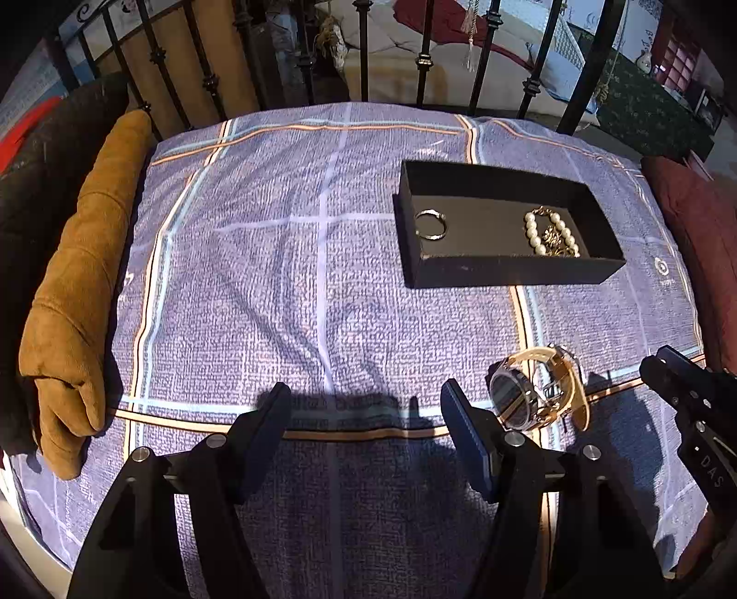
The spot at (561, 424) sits 0.158m from the camera.
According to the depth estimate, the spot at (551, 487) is 0.060m from the camera.
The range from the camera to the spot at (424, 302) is 0.200m.
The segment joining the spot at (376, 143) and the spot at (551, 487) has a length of 0.310m.
